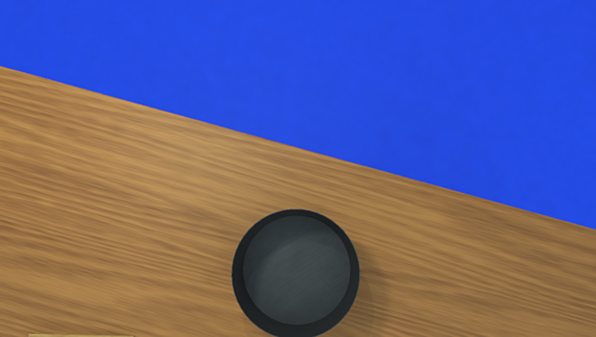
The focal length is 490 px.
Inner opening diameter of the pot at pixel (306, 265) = 8.1 inches
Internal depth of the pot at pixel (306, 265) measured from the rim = 3.2 inches
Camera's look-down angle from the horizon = 82 deg
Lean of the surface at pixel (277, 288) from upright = 90 deg
